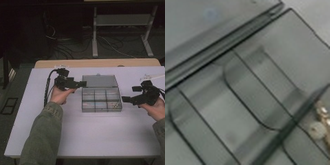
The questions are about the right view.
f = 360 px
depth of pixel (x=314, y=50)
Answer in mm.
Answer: Approximately 282 mm
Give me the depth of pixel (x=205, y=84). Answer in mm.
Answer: Approximately 247 mm
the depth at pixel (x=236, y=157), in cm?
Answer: Approximately 23 cm
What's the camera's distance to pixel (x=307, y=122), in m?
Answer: Approximately 0.29 m
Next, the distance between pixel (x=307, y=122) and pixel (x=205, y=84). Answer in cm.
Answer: Approximately 9 cm
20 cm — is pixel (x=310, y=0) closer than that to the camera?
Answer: No
